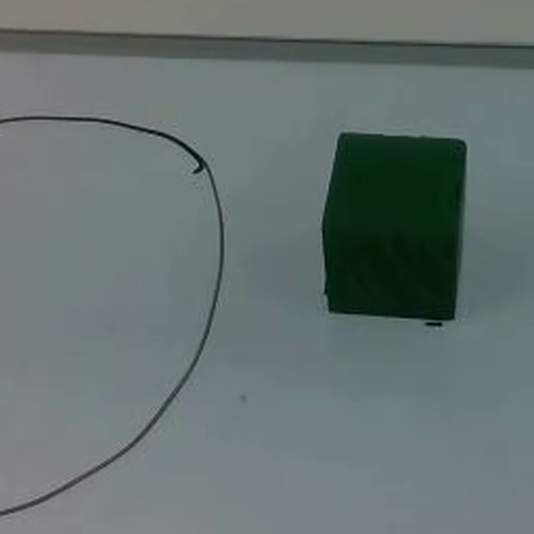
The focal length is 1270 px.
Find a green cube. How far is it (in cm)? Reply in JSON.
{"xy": [396, 187], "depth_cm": 46.1}
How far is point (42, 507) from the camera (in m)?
0.436
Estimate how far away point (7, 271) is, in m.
0.509
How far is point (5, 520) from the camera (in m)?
0.433
